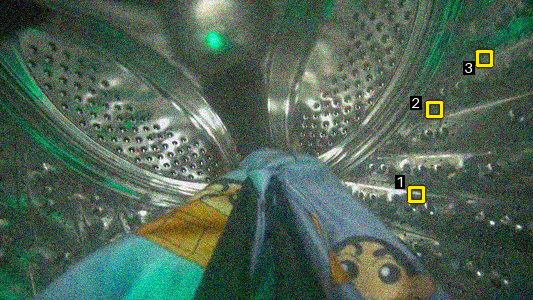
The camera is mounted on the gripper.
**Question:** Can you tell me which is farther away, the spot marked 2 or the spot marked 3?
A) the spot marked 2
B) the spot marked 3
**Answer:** A

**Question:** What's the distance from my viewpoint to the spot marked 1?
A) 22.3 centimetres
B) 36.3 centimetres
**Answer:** A

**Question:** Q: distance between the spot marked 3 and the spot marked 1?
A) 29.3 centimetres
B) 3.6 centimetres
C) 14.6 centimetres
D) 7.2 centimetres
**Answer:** C

